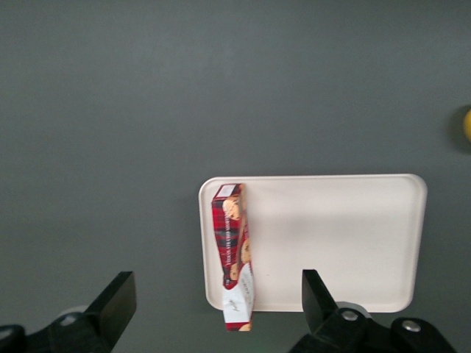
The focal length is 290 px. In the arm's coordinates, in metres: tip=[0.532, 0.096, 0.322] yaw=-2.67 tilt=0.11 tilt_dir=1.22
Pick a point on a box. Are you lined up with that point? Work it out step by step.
Box: pixel (234, 251)
Where the gripper would land: (244, 166)
Error right in the image: about -0.010 m
Error up in the image: about -0.104 m
Image right, in the arm's axes = (cos(yaw), sin(yaw)) = (cos(-2.67), sin(-2.67)) = (-0.891, -0.454)
Image up, in the arm's axes = (-sin(yaw), cos(yaw)) = (0.454, -0.891)
Move = error right * image right + error up * image up = -0.010 * (-0.891, -0.454) + (-0.104) * (0.454, -0.891) = (-0.038, 0.097) m
Target = tip + move = (0.532, 0.096) + (-0.038, 0.097) = (0.494, 0.193) m
Length of the move = sqrt((-0.038)^2 + 0.097^2) = 0.104 m
Lined up (within 0.02 m)? 0.104 >= 0.02, so no
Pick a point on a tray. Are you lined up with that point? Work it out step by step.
Tray: pixel (338, 235)
Where the gripper would land: (244, 166)
Error right in the image: about 0.160 m
Error up in the image: about -0.121 m
Image right, in the arm's axes = (cos(yaw), sin(yaw)) = (cos(-2.67), sin(-2.67)) = (-0.891, -0.454)
Image up, in the arm's axes = (-sin(yaw), cos(yaw)) = (0.454, -0.891)
Move = error right * image right + error up * image up = 0.160 * (-0.891, -0.454) + (-0.121) * (0.454, -0.891) = (-0.197, 0.035) m
Target = tip + move = (0.532, 0.096) + (-0.197, 0.035) = (0.335, 0.131) m
Length of the move = sqrt((-0.197)^2 + 0.035^2) = 0.200 m
Lined up (within 0.02 m)? 0.200 >= 0.02, so no
